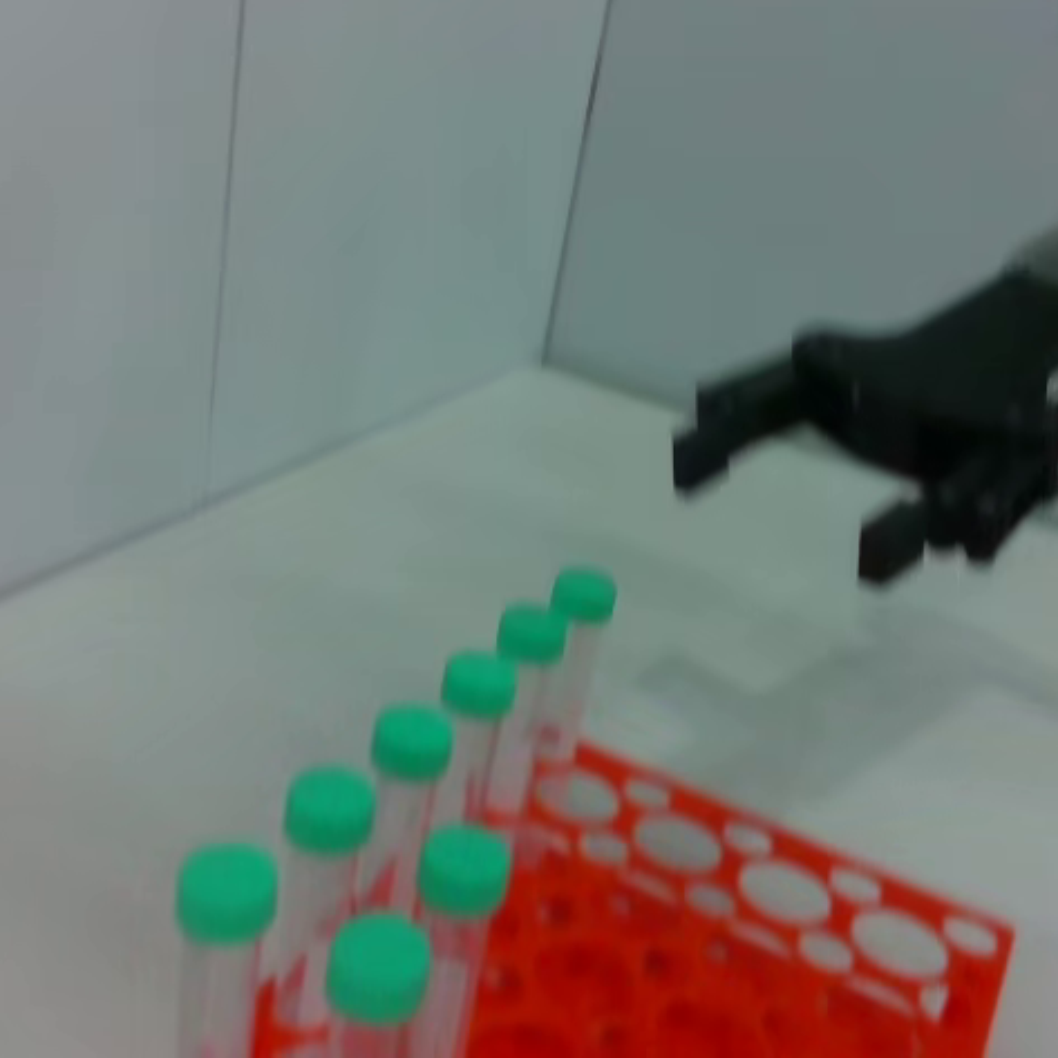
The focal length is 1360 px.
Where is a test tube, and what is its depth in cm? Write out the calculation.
Location: (379, 967)
Edge pixels: (327, 985), (428, 985)
Apparent span = 428 - 327 = 101 px
Real span ~ 2.0 cm
Distance from the camera = focal length * real span / apparent span = 1360 * 2.0 / 101 = 26.9 cm
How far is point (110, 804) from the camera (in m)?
0.478
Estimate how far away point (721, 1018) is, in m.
0.373
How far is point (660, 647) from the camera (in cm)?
66.0
